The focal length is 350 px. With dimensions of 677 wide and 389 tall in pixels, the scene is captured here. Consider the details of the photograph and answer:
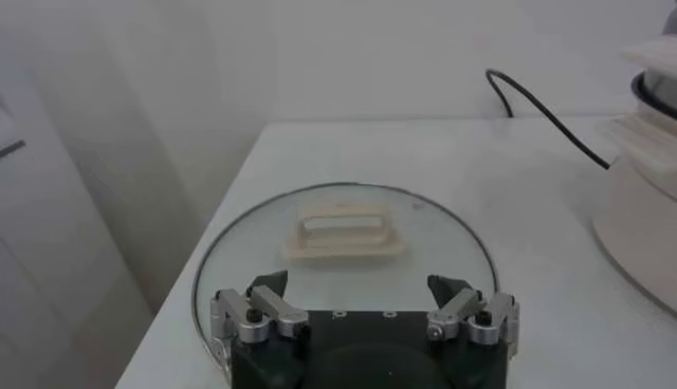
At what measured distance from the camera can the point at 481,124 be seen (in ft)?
1.97

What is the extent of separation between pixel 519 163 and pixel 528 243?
175 mm

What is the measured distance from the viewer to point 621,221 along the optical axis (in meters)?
0.30

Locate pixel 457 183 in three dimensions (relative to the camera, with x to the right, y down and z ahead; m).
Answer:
(0.150, -0.016, 0.446)

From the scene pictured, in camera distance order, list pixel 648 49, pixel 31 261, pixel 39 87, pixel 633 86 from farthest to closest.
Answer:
pixel 39 87 → pixel 31 261 → pixel 633 86 → pixel 648 49

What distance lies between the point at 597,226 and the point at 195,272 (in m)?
0.39

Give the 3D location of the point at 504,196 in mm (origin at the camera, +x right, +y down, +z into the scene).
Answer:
(197, 0, 418)

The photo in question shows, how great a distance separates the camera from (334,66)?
57.9 cm

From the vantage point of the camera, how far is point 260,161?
51.6 centimetres

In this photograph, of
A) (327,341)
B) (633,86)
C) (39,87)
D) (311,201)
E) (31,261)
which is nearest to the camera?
(327,341)

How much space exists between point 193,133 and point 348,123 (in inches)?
11.33

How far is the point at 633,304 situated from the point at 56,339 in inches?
27.07

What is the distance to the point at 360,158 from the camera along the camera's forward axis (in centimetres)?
51.0

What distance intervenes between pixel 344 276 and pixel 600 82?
59.5 cm

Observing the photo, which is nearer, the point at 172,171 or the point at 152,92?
the point at 152,92

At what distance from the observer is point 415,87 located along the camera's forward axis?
23.63 inches

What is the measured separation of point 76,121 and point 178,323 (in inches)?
21.25

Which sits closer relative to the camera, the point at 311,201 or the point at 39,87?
the point at 311,201

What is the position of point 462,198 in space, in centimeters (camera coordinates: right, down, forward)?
(14.7, 0.3, 41.8)

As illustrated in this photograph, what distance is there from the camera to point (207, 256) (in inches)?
13.50

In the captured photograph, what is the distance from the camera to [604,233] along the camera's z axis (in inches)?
12.81

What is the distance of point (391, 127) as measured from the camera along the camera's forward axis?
0.60m
